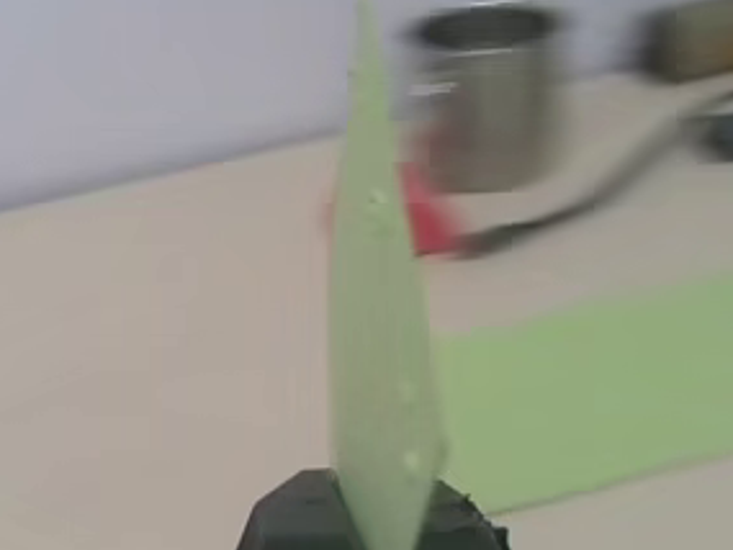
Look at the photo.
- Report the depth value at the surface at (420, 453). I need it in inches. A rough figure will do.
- approx. 3 inches
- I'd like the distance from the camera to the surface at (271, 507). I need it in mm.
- approx. 75 millimetres
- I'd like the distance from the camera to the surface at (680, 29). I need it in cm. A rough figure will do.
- approx. 62 centimetres
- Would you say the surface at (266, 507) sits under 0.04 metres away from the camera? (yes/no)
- no
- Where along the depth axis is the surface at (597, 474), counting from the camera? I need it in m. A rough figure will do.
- approx. 0.33 metres
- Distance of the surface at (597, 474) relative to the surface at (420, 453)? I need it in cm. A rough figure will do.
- approx. 28 centimetres
